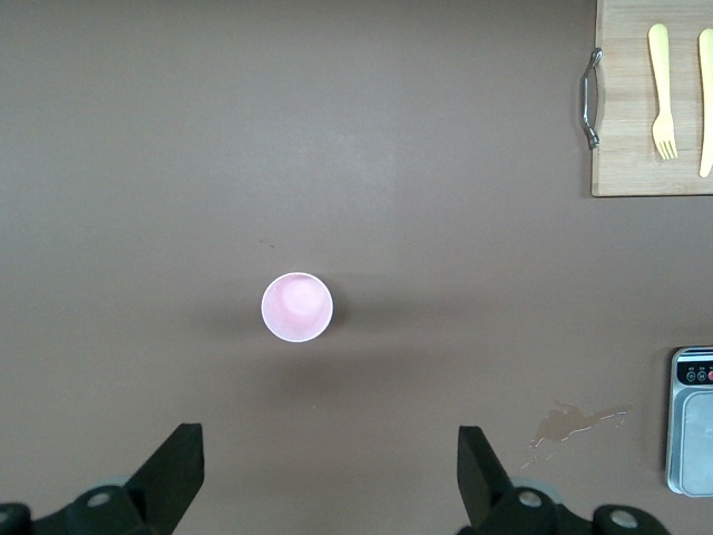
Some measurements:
I'd like to know the distance between the surface at 202,169 and the surface at 354,349. About 12 in
What's the z-distance of the surface at 438,284 from the camera? About 22 in
Give the depth of the surface at 677,117 relative to the camera. About 21 in
What distance separates the surface at 305,460 from the camera? About 23 in
For this image, determine the depth of the surface at 354,349. About 22 in
Estimate, in the real 3D scene, the distance from the surface at 677,117 to the surface at 51,434. About 35 in
